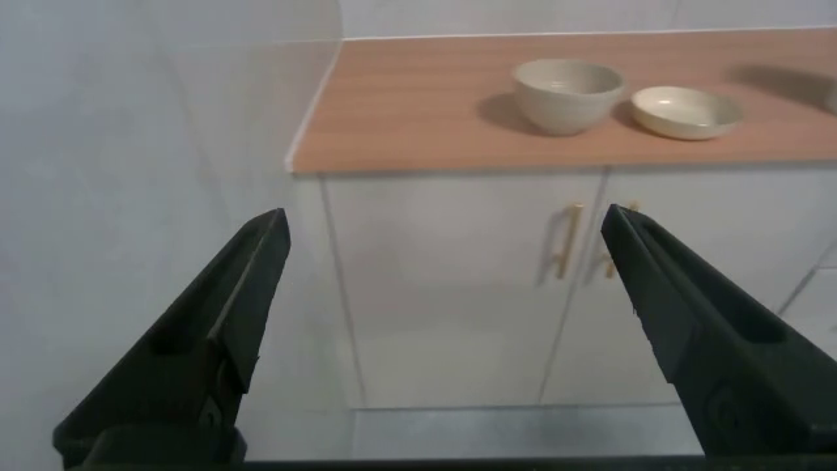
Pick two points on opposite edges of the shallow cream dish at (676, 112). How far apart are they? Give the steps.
Physical size ≈ 15.5 cm
Opposite edges: (631, 109), (741, 117)
Apparent size = √((741 - 631)² + (117 - 109)²) = 110 px
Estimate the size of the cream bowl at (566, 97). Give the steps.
Physical size ≈ 12.9 cm
Opposite edges: (514, 97), (619, 97)
Apparent size = 619 - 514 = 105 px
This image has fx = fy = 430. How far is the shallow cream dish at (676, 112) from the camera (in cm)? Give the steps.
Distance = focal length · physical size / apparent size = 430 · 15.5 / 110 = 60.6 cm
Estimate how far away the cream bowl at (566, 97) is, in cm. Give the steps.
Distance = focal length · physical size / apparent size = 430 · 12.9 / 105 = 52.8 cm
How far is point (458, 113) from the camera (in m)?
0.621
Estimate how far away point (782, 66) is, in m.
0.847
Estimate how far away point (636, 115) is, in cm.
59.9
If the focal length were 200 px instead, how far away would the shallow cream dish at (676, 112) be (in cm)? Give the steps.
Distance = focal length · physical size / apparent size = 200 · 15.5 / 110 = 28.2 cm
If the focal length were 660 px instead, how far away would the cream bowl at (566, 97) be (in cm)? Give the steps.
Distance = focal length · physical size / apparent size = 660 · 12.9 / 105 = 81.1 cm
